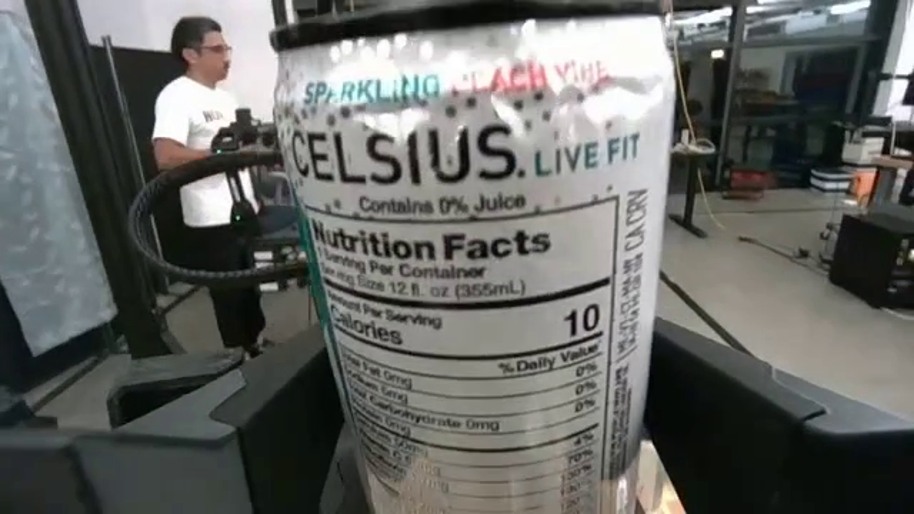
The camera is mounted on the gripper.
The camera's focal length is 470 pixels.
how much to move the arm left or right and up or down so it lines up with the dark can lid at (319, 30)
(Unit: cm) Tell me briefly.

2.6 centimeters left and 6.1 centimeters up.

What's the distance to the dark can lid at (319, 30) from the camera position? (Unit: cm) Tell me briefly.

It's roughly 5.3 centimeters from the lens.

